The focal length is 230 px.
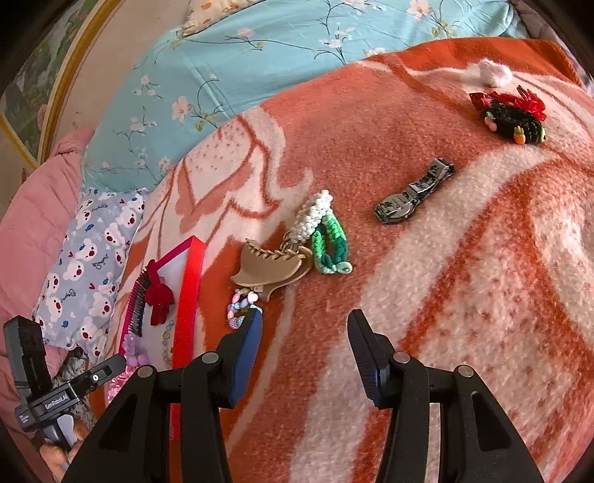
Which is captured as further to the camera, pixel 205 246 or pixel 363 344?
pixel 205 246

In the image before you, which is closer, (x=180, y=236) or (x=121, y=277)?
(x=180, y=236)

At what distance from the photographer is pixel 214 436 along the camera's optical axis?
0.141 feet

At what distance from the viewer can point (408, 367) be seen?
0.070 m

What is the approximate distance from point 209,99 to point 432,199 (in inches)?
19.26

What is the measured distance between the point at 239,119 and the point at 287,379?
0.457 m

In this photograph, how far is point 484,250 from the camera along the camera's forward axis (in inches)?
4.65

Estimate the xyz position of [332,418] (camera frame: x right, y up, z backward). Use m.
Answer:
(0.019, -0.100, -0.115)

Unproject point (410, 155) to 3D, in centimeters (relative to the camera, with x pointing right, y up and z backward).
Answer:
(11.1, 10.1, -19.8)

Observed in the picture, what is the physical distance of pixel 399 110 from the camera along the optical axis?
0.770ft

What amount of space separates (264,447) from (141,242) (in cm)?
61.3

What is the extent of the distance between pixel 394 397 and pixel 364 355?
24mm

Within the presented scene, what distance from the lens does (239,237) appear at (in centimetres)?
31.9

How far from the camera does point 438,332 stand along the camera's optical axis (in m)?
0.113

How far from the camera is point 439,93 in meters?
0.206

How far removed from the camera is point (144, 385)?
5.7cm
